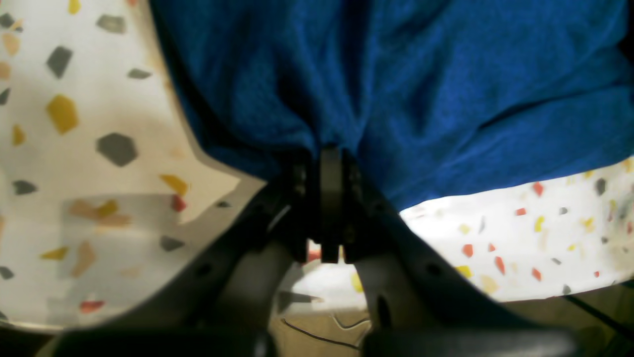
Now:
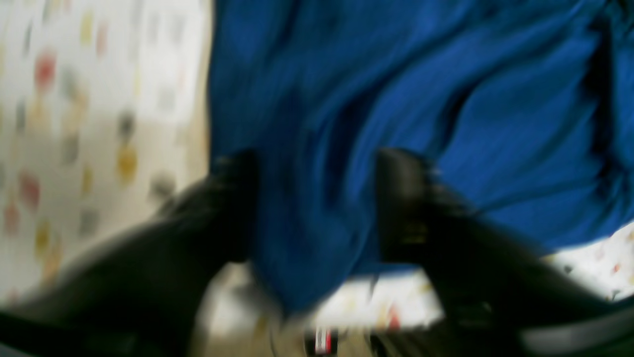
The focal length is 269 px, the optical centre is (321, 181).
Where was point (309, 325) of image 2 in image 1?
[309, 312]
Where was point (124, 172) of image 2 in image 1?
[55, 117]
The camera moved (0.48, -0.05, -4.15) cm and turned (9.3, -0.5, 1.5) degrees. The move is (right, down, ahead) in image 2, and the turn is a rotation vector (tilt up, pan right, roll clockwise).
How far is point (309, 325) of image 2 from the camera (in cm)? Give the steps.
Same point in image 1: (309, 312)
Lens distortion: small
Without the rotation = (309, 312) rotated by (-9.3, 0.5, -1.5) degrees = (315, 371)
Disparity in y = 371 − 325 = 46 px
Pixels from centre = 371 − 181 = 190 px
Depth = (focal length × move down − pixels from centre × move ahead) ÷ disparity = (269 × (-0.05) − 190 × (-4.15)) ÷ 46 = (-13.45 − (-788.5)) ÷ 46 = 775.05 ÷ 46 = 16.8 cm
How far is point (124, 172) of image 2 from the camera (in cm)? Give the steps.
Same point in image 1: (55, 117)
Lens distortion: small
Without the rotation = (55, 117) rotated by (-9.3, 0.5, -1.5) degrees = (65, 169)
Disparity in x = 65 − 124 = -59 px
Pixels from centre = 65 − 321 = -256 px
Depth = (focal length × move right − pixels from centre × move ahead) ÷ disparity = (269 × 0.48 − (-256) × (-4.15)) ÷ (-59) = (129.12 − 1062.4) ÷ (-59) = -933.28 ÷ (-59) = 15.8 cm
